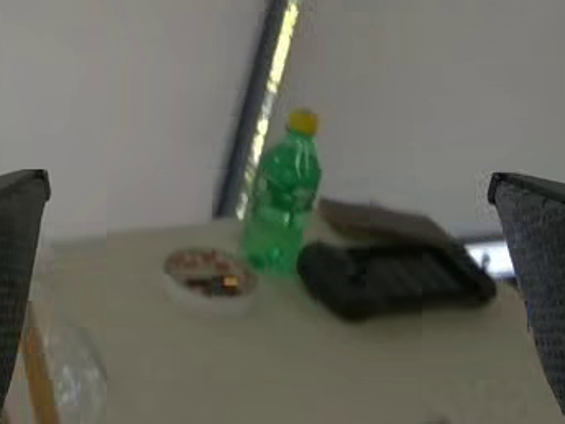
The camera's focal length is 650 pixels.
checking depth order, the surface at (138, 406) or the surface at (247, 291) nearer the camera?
The surface at (138, 406)
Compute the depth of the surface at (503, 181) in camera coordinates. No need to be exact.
11 cm
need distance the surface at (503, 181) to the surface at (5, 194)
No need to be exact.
8 cm
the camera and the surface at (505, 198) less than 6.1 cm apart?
No
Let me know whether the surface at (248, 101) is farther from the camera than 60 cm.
Yes
